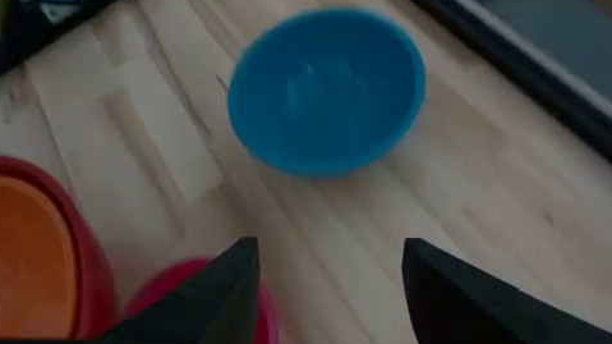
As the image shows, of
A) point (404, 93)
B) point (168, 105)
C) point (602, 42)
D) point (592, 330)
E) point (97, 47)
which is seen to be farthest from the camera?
point (97, 47)

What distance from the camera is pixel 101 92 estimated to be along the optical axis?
0.456 m

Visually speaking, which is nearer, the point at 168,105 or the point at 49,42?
the point at 168,105

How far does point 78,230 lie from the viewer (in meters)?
0.260

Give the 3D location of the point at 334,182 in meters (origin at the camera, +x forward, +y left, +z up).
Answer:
(0.357, -0.024, -0.009)

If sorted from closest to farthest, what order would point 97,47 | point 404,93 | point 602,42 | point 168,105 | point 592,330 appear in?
1. point 592,330
2. point 404,93
3. point 602,42
4. point 168,105
5. point 97,47

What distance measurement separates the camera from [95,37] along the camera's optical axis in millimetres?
497

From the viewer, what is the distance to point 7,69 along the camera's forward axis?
0.502 m

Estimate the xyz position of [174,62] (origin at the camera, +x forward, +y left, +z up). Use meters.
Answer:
(0.454, 0.146, 0.121)

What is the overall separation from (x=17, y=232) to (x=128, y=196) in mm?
102

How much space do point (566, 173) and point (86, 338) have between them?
35.2 centimetres

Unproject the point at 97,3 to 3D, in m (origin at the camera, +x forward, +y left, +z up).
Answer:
(0.509, 0.260, 0.210)

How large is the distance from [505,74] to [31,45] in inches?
21.03

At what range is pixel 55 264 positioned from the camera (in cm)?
28.7

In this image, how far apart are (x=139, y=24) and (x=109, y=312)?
36.0cm

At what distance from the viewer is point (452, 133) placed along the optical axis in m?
0.355

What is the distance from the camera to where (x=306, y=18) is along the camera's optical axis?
358mm

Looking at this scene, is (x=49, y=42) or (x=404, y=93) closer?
(x=404, y=93)

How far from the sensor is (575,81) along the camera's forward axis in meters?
0.333

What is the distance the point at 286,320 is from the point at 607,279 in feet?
0.743

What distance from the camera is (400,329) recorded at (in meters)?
0.298

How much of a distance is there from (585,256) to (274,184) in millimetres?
241
